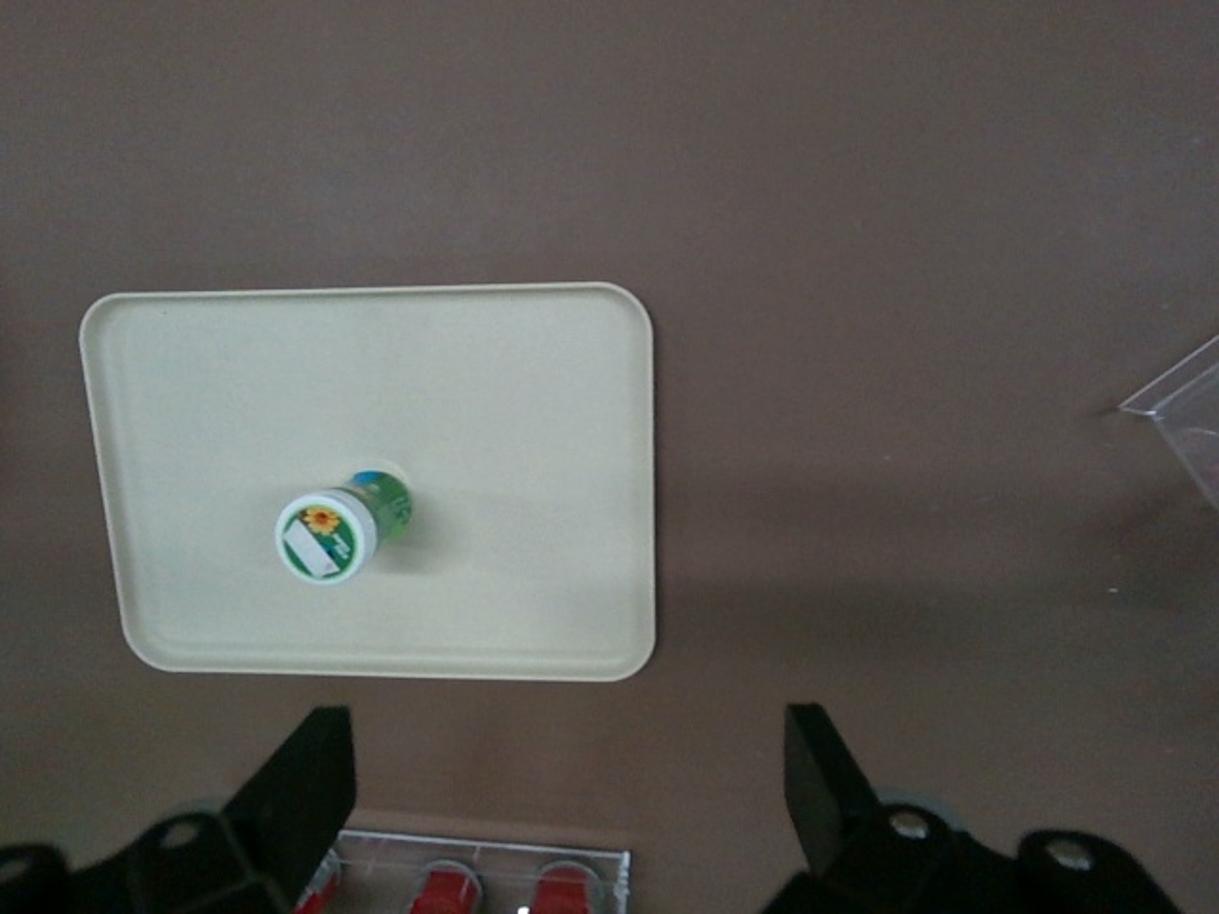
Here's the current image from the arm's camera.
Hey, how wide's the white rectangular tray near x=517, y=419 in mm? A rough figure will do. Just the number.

271

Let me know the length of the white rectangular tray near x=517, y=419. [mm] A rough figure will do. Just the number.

388

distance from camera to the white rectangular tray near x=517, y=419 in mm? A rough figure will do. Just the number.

486

